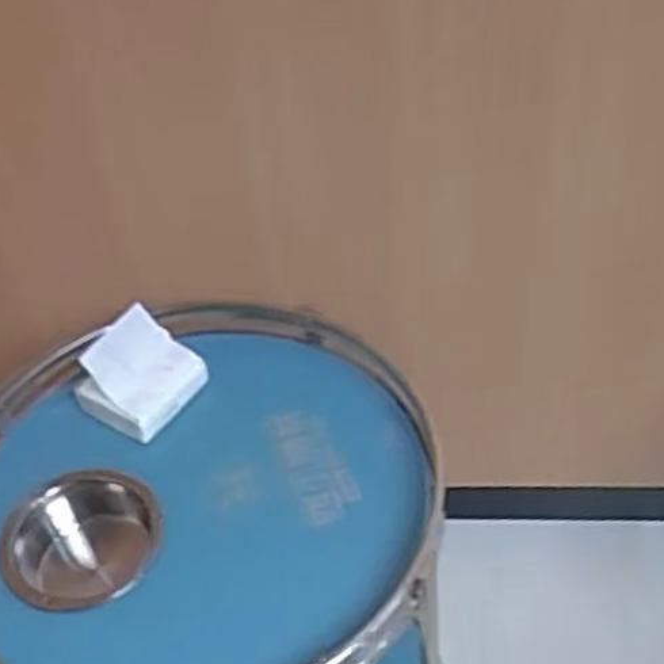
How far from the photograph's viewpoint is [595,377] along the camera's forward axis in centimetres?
121.4

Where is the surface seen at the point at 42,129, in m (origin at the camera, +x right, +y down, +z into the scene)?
(-0.326, -0.225, 1.141)

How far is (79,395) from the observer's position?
970 millimetres

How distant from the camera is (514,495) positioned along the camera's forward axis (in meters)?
1.402

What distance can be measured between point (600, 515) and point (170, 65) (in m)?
0.882

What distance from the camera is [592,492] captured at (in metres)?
1.385

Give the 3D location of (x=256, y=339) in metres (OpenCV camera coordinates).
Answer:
(-0.078, 0.009, 1.029)

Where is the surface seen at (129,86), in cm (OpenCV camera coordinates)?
(-20.5, -24.6, 102.6)

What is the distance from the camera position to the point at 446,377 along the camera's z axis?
123.0cm

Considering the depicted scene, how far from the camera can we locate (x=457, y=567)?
1.431m

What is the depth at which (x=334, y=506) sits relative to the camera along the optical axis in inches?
34.68

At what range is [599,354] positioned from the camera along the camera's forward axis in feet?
3.906

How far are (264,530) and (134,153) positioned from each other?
45.3 cm

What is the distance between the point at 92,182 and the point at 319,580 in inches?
23.11

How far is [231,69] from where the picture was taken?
0.936 metres
